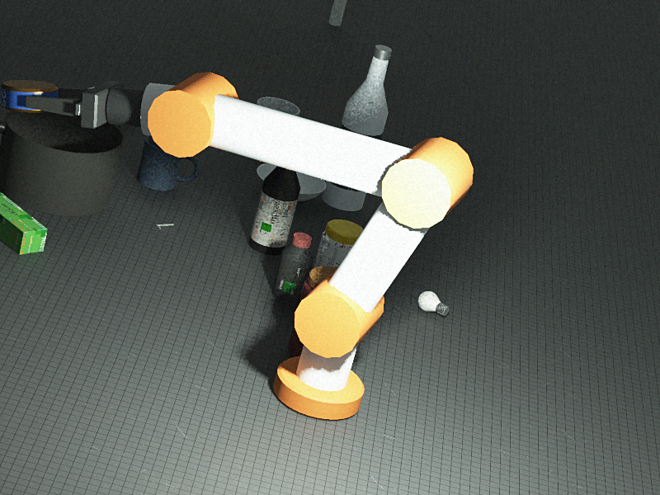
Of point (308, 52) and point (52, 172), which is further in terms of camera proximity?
point (308, 52)

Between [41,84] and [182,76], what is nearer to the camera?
[41,84]

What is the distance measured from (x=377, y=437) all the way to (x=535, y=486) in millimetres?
236

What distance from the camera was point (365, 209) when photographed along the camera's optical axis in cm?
366.3

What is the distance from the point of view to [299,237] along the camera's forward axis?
3225 mm

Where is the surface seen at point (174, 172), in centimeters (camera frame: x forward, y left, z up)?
(352.1, 27.0, 12.9)

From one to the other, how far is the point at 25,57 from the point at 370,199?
751 mm

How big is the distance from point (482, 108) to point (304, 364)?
148.6cm

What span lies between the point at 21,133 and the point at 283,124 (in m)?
0.737

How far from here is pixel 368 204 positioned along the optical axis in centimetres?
369.1

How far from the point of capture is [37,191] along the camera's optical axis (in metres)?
3.314

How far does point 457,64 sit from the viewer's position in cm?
452.8

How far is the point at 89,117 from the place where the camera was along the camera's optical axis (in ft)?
9.548

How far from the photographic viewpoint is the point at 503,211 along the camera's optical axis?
381.7cm

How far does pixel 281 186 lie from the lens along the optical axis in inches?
131.66

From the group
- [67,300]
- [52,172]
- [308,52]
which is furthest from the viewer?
[308,52]

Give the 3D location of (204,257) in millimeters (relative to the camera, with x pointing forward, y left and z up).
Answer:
(3322, 206, -17)
